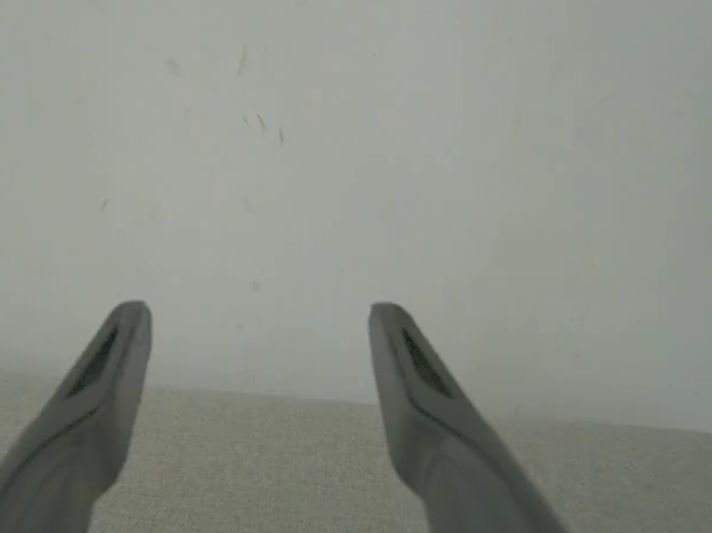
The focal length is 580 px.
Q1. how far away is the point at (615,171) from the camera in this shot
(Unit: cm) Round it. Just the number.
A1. 52

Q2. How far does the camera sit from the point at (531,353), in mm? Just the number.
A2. 593

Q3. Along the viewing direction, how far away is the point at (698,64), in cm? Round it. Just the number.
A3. 48

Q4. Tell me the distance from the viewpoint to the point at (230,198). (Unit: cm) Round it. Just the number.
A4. 53

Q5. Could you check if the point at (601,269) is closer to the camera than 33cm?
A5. No

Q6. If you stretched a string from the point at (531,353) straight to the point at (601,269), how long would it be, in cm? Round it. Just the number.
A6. 10

